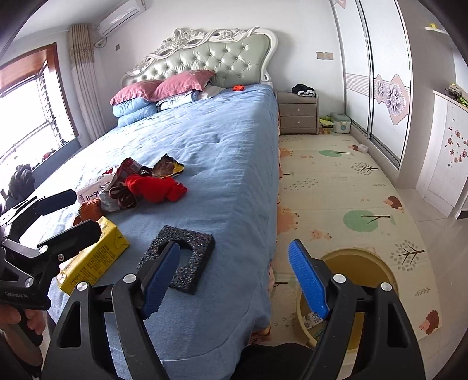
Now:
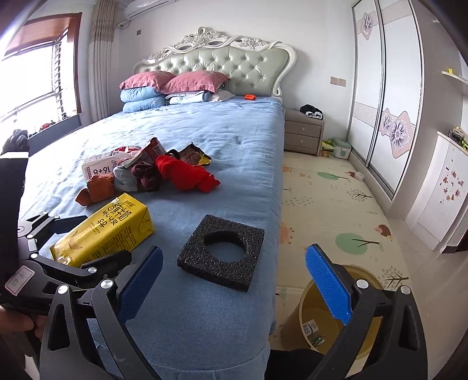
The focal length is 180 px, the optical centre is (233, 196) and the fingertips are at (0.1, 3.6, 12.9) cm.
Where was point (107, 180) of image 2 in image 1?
[94, 205]
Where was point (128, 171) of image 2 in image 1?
[109, 193]
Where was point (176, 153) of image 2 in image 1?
[147, 169]
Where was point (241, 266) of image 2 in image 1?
[183, 272]
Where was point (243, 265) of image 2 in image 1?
[186, 271]
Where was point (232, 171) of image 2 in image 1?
[203, 174]
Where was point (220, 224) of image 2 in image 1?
[174, 234]
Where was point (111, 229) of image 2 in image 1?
[90, 250]
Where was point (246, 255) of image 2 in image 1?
[190, 261]
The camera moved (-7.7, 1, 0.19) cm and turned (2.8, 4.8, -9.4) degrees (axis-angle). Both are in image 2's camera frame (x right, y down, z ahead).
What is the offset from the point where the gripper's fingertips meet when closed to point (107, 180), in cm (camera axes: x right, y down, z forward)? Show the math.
Match in image 1: (94, 205)
Lens distortion: too large to triangulate
Depth: about 23.0 cm
Right of the camera: about -19.5 cm
Down from the camera: about -2.6 cm
Offset = (right, down, depth) - fingertips = (-19.5, -2.6, 23.0) - (0.1, 3.6, 12.9) = (-19.6, -6.2, 10.1) cm
Would closing now pinch that exact spot? no
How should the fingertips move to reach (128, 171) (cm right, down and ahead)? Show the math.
Match in image 1: (109, 193)
Lens distortion: too large to triangulate
Depth: about 25.5 cm
Right of the camera: about -17.0 cm
Down from the camera: about -4.1 cm
Offset = (right, down, depth) - fingertips = (-17.0, -4.1, 25.5) - (0.1, 3.6, 12.9) = (-17.1, -7.7, 12.6) cm
Would closing now pinch that exact spot? no
